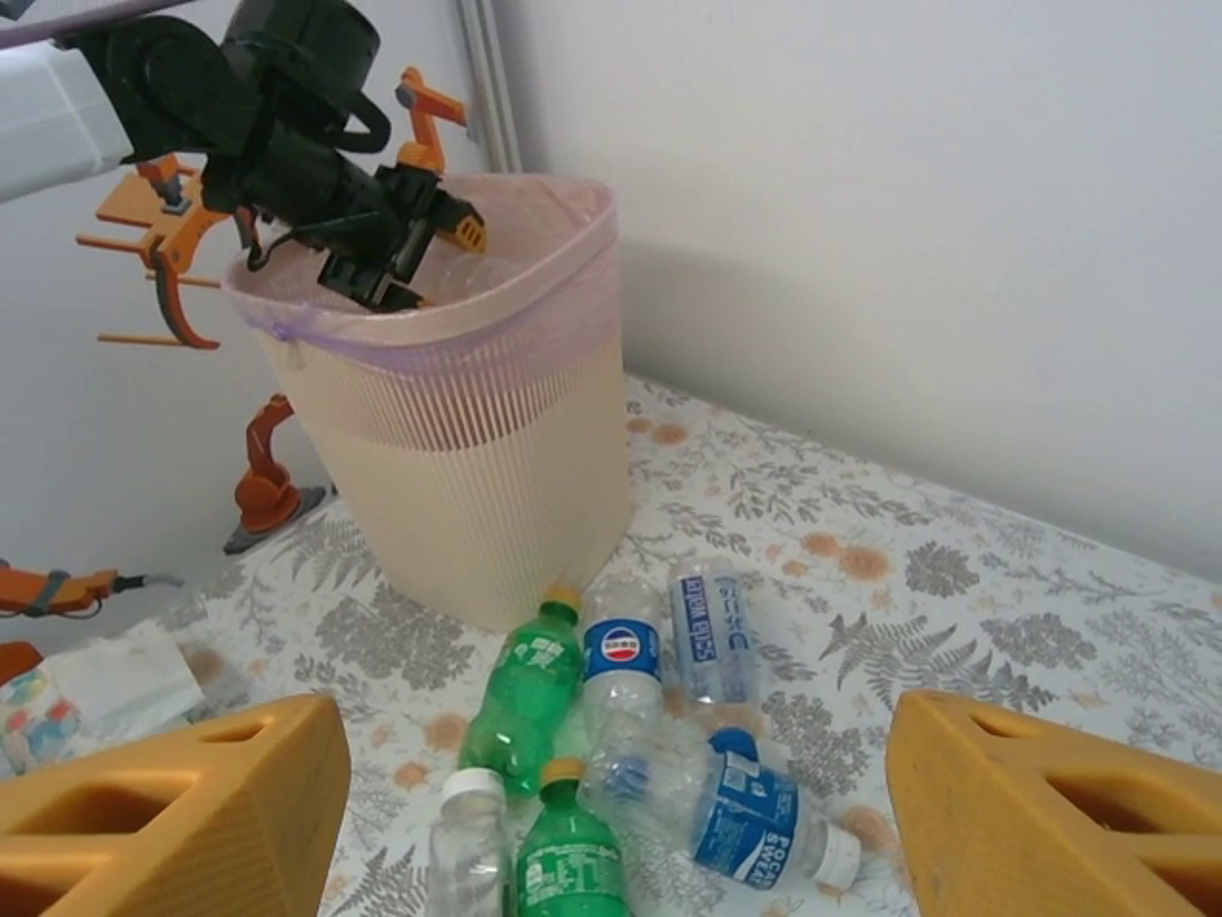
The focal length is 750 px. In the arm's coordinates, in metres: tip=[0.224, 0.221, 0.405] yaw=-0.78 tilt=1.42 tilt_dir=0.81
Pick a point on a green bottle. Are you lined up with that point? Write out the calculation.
Green bottle: at (569, 868)
Spot straight below the gripper: below the image
Gap right in the image ≈ -0.063 m
Gap up in the image ≈ 0.146 m
Image right, in the arm's axes = (cos(yaw), sin(yaw)) = (cos(-0.78), sin(-0.78)) = (0.711, -0.703)
Image up, in the arm's axes = (-sin(yaw), cos(yaw)) = (0.703, 0.711)
Move = gap right × image right + gap up × image up = -0.063 × (0.711, -0.703) + 0.146 × (0.703, 0.711) = (0.058, 0.148) m
Goal = tip + move = (0.224, 0.221) + (0.058, 0.148) = (0.282, 0.369) m
Length of the move = √(0.058² + 0.148²) = 0.159 m
Lined up (within 0.02 m)? 0.159 ≥ 0.02, so no
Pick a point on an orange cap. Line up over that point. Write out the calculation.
Orange cap: at (562, 768)
Spot straight below the gripper: below the image
Gap right in the image ≈ -0.074 m
Gap up in the image ≈ 0.217 m
Image right, in the arm's axes = (cos(yaw), sin(yaw)) = (cos(-0.78), sin(-0.78)) = (0.711, -0.703)
Image up, in the arm's axes = (-sin(yaw), cos(yaw)) = (0.703, 0.711)
Move = gap right × image right + gap up × image up = -0.074 × (0.711, -0.703) + 0.217 × (0.703, 0.711) = (0.100, 0.206) m
Goal = tip + move = (0.224, 0.221) + (0.100, 0.206) = (0.324, 0.427) m
Length of the move = √(0.100² + 0.206²) = 0.229 m
Lined up before moving (within 0.02 m)? 0.229 ≥ 0.02, so no
